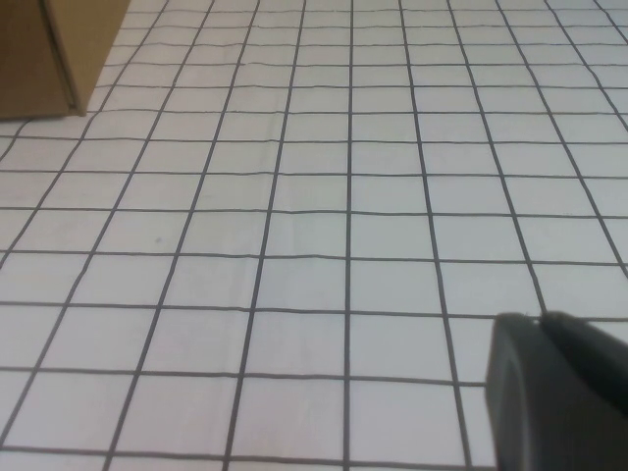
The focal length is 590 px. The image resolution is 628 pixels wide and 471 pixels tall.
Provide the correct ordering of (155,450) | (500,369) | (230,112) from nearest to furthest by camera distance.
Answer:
1. (500,369)
2. (155,450)
3. (230,112)

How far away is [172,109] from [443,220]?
22.3 centimetres

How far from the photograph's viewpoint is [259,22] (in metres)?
0.557

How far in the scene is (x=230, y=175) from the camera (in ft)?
1.245

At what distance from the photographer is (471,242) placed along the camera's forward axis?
0.325 m

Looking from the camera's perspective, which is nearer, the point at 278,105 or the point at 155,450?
the point at 155,450

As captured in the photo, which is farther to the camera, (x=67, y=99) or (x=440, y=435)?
(x=67, y=99)

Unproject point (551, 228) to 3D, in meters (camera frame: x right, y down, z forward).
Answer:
(0.137, -0.008, 0.332)

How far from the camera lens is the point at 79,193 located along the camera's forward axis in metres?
0.370

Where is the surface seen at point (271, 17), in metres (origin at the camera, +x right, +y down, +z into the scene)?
(-0.033, -0.214, 0.567)

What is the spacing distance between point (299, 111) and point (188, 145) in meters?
0.087

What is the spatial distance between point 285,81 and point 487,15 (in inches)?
8.63

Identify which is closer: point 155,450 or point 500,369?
point 500,369

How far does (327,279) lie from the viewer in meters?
0.307

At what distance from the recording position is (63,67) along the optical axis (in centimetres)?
41.1

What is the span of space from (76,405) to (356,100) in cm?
29.1

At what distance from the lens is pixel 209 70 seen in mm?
488

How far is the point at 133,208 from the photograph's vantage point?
0.357m

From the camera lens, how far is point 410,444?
0.780 ft

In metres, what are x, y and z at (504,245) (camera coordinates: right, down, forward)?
(0.107, 0.002, 0.322)

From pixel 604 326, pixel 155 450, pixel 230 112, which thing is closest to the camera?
pixel 155 450

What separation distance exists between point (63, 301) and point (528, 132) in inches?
12.19

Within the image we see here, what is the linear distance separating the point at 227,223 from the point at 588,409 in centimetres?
27.8
